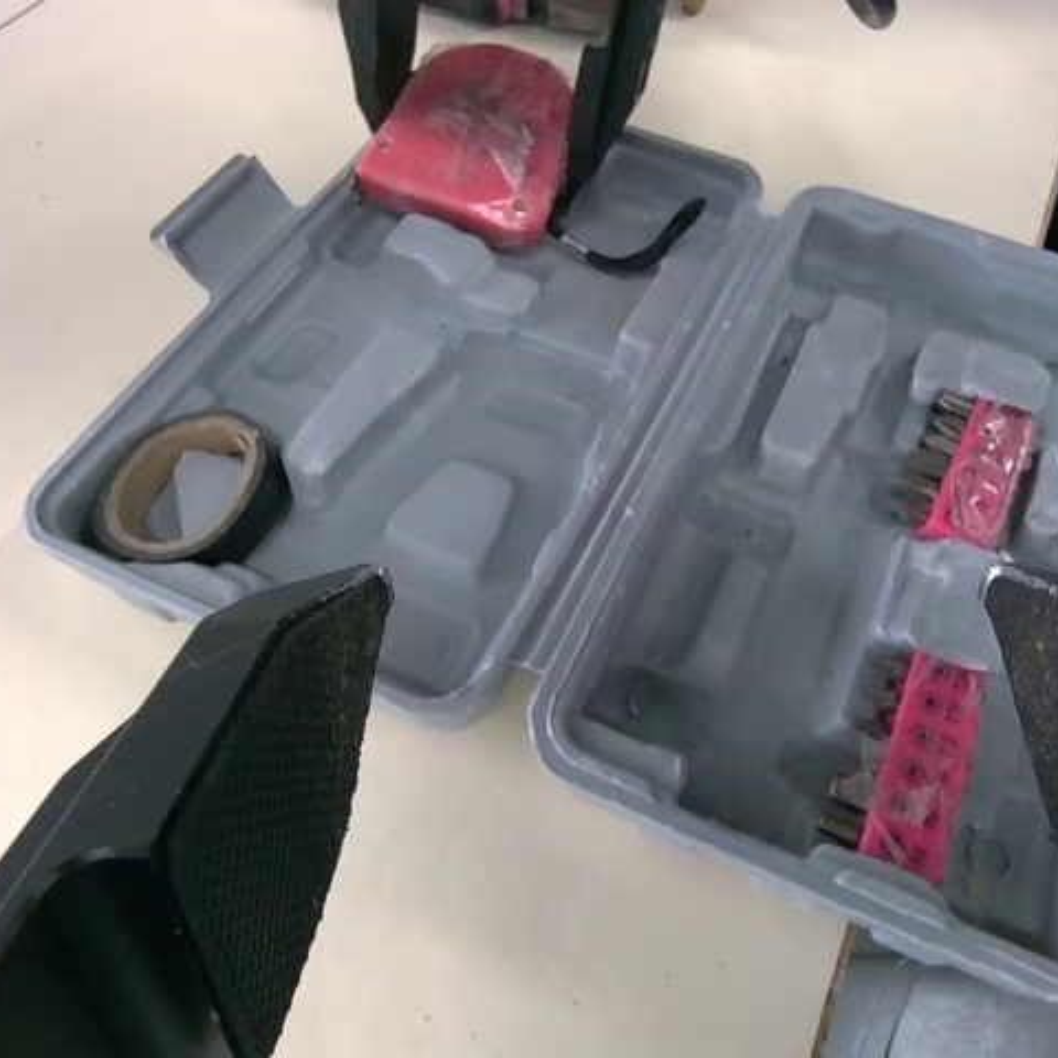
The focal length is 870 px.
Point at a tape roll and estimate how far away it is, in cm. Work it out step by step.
Position in the image: (214, 430)
Edges: (104, 488), (287, 488)
Span in the image = 287 − 104 = 183 px
Physical span ≈ 4.3 cm
Distance = focal length × physical span / span in the image = 870 × 4.3 / 183 = 20.4 cm
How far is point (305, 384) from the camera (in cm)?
23.4
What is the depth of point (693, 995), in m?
0.166
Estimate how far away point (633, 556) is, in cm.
19.6
